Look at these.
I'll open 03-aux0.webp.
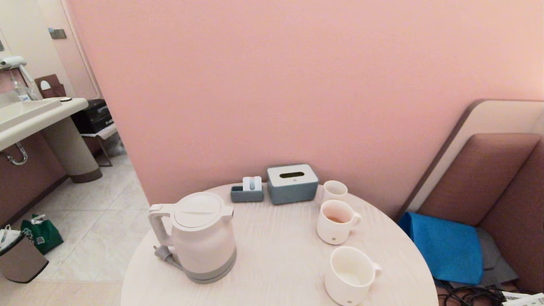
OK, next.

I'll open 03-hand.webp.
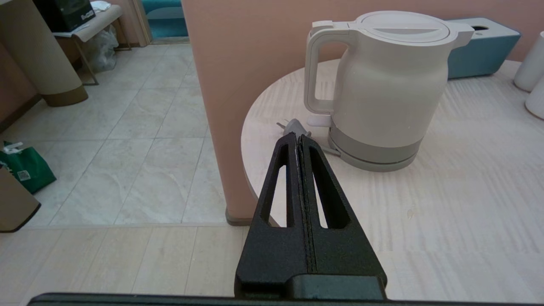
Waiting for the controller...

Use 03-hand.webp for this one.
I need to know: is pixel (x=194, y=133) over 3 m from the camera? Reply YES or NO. NO
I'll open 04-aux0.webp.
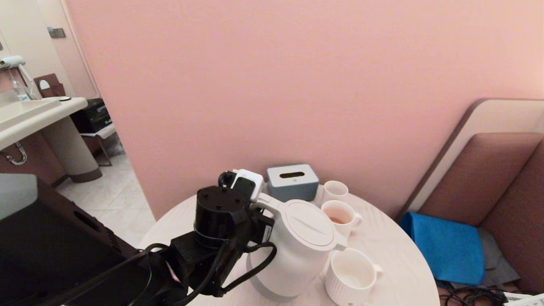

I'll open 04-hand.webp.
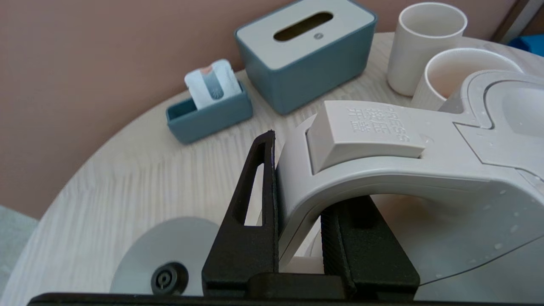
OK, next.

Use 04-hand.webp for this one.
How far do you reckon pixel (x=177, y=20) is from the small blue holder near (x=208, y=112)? ~0.14 m
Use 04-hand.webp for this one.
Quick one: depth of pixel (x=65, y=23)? ~0.35 m
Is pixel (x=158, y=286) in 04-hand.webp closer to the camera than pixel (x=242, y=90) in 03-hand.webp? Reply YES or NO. YES
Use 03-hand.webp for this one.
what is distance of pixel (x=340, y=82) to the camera ~0.38 m
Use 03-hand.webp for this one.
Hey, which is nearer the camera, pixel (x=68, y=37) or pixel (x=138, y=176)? pixel (x=138, y=176)
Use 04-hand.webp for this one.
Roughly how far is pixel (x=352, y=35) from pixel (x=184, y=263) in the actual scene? ~0.36 m
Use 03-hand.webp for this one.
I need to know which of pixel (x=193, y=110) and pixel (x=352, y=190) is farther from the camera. pixel (x=193, y=110)
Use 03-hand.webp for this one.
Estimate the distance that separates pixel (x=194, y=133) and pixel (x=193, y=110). ~0.25 m
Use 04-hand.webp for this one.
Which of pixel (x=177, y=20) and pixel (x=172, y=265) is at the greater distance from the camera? pixel (x=177, y=20)
